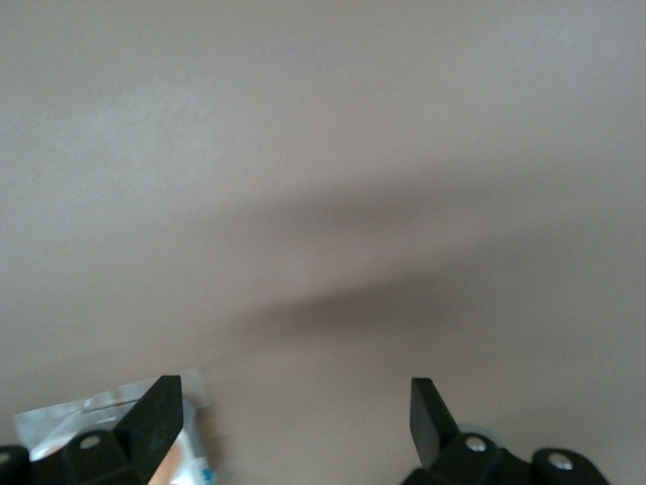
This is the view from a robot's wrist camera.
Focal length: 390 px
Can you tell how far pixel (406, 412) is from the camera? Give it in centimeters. Roughly 29.7 cm from the viewpoint.
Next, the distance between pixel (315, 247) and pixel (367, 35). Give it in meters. Just about 0.139 m.
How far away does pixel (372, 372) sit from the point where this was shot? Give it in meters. 0.288 m, roughly.
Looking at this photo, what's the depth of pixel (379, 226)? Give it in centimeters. Depth: 26.8 cm.
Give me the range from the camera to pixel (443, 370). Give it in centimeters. I'd estimate 29.3 cm.
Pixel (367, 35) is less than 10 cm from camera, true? No
